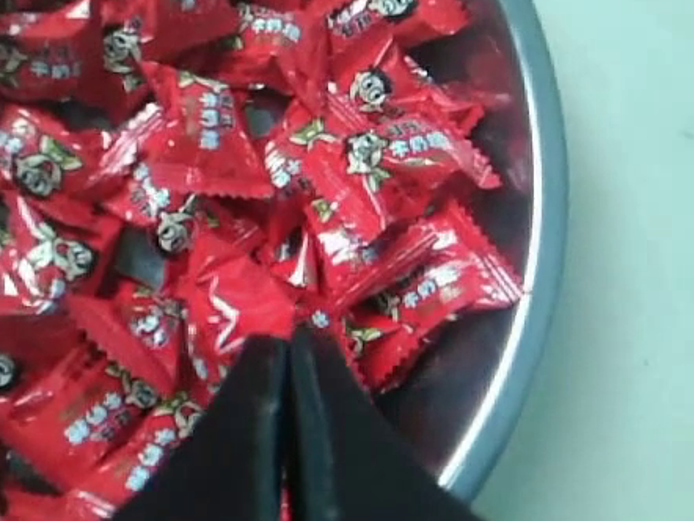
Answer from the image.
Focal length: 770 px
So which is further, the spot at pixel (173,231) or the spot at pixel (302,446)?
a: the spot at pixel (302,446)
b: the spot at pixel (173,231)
b: the spot at pixel (173,231)
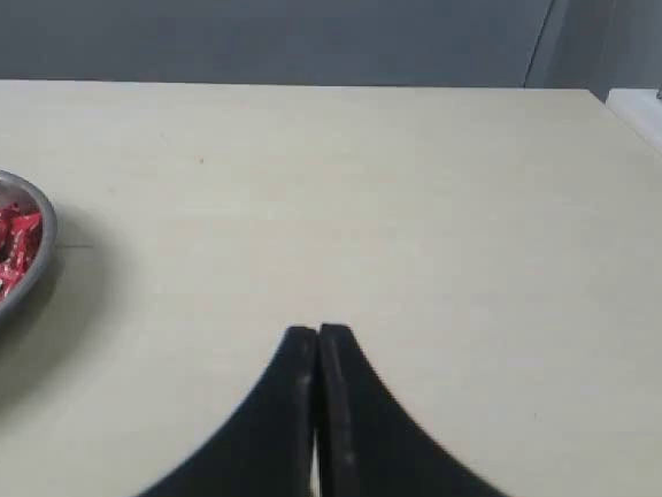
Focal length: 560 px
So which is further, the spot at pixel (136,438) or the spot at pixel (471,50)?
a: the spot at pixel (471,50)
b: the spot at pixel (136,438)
a: the spot at pixel (471,50)
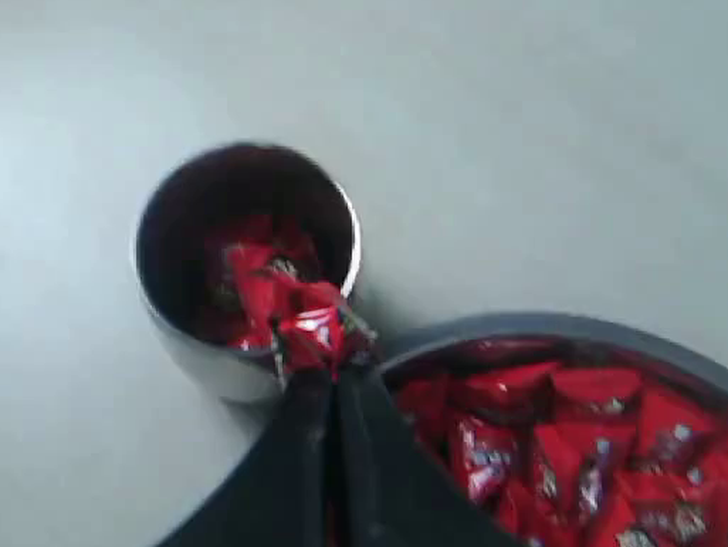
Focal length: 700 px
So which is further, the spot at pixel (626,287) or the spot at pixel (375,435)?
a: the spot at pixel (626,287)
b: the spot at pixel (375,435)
a: the spot at pixel (626,287)
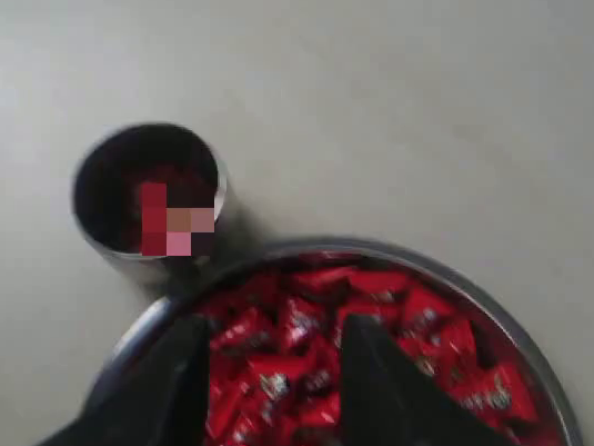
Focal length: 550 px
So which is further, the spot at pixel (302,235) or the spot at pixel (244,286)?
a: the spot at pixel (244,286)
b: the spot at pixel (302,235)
b: the spot at pixel (302,235)
